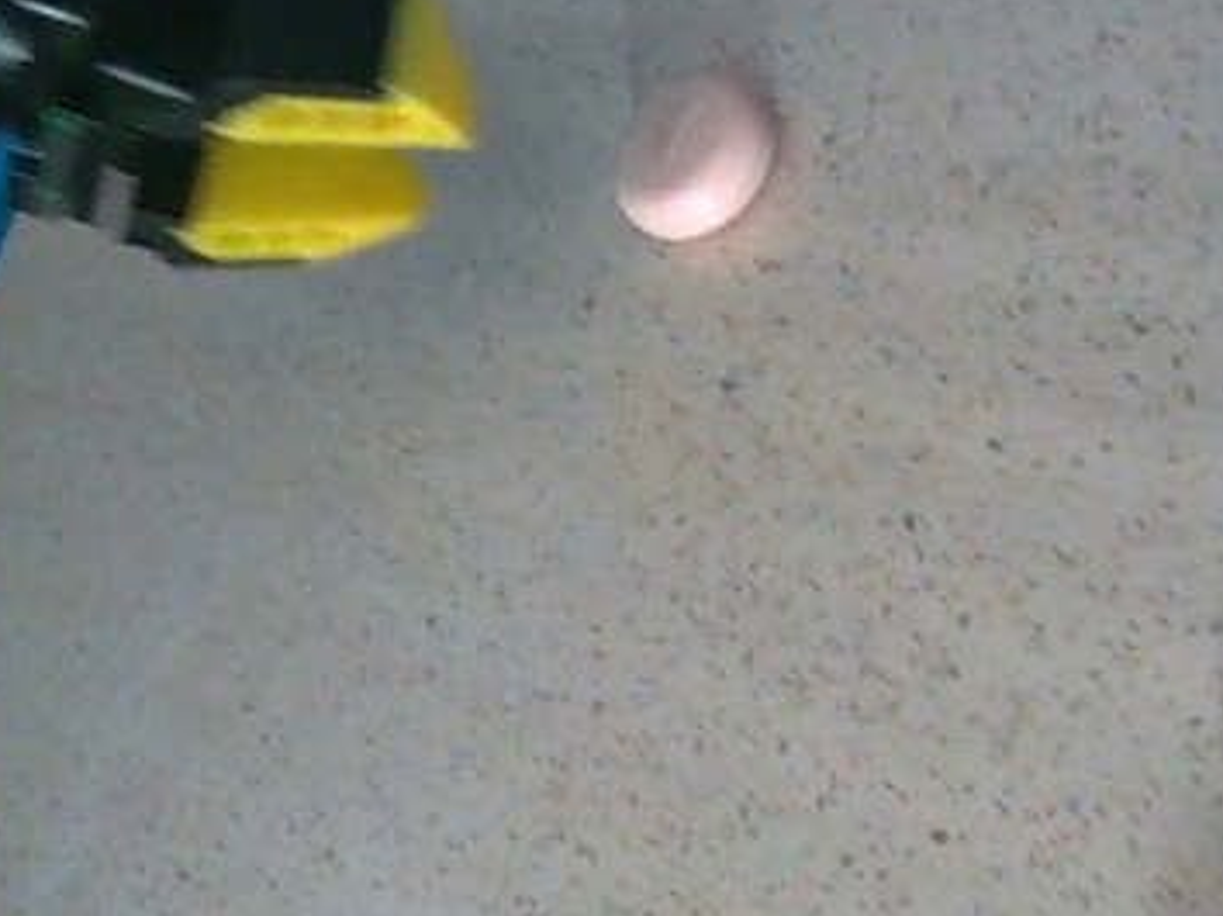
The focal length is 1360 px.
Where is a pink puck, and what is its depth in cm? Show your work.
Position in the image: (699, 150)
Edge pixels: (656, 237), (735, 80)
Size in the image = sqrt((735 - 656)^2 + (237 - 80)^2) = 176 px
True size ≈ 4.7 cm
Depth = focal length * true size / size in the image = 1360 * 4.7 / 176 = 36.3 cm
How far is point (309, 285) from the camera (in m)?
0.486
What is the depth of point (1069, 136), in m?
0.326
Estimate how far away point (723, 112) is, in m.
0.366
